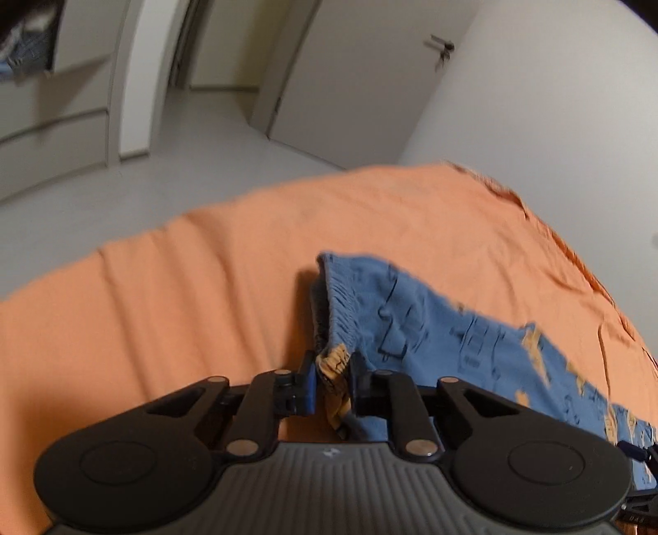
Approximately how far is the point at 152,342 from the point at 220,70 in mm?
3066

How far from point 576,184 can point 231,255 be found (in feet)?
6.046

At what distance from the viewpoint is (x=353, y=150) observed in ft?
5.749

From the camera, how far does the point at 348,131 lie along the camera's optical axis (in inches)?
66.17

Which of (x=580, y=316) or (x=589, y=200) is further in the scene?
(x=589, y=200)

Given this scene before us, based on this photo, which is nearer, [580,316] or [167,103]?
[580,316]

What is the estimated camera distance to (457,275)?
11.94 inches

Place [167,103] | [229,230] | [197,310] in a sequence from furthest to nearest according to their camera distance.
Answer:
[167,103] > [229,230] > [197,310]

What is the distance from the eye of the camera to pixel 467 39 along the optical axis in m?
1.213

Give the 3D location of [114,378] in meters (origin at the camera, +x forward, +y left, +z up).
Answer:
(0.118, 0.109, -0.046)

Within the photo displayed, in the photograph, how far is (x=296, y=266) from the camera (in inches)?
8.46

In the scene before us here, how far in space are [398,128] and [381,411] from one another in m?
1.841

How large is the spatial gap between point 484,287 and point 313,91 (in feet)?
5.617

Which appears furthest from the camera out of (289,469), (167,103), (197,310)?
(167,103)

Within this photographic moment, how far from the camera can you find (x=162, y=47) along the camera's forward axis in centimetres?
84.0

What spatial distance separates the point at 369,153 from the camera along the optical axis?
175.1cm

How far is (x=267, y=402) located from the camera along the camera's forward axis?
8.0 centimetres

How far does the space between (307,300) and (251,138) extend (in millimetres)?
1888

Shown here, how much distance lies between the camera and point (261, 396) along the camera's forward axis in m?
0.083

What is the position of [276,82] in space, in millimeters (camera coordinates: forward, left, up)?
(1594, 367, 1272)

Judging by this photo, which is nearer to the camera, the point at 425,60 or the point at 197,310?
the point at 197,310

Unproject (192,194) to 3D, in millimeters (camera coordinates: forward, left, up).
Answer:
(1181, 614, 394)

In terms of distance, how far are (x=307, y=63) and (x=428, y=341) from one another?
72.61 inches
